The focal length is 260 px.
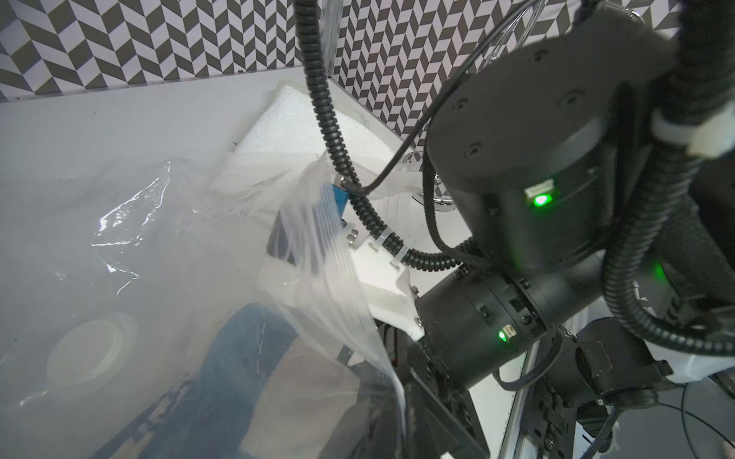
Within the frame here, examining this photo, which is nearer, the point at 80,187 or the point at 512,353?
the point at 512,353

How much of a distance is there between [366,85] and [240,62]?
0.266m

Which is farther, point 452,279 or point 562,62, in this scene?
point 452,279

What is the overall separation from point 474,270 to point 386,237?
4.9 centimetres

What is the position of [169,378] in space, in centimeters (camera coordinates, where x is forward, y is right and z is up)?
(22.9, -18.9, -11.7)

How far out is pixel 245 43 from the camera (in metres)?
0.499

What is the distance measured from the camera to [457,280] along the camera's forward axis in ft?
0.459

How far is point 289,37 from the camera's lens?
0.566 m

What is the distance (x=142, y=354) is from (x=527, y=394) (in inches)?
17.19

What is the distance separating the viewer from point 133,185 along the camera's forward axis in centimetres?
30.7

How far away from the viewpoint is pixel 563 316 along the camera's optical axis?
5.05 inches

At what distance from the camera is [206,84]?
1.459 ft

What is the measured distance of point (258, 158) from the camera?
0.358 meters

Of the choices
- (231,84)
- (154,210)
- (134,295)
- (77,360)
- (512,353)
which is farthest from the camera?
(231,84)

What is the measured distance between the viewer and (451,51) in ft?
1.586

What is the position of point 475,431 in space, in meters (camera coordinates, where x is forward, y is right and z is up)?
(0.134, 0.049, -0.094)

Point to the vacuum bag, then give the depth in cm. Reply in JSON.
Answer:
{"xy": [159, 238], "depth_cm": 28.5}

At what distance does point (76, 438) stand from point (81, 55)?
439mm
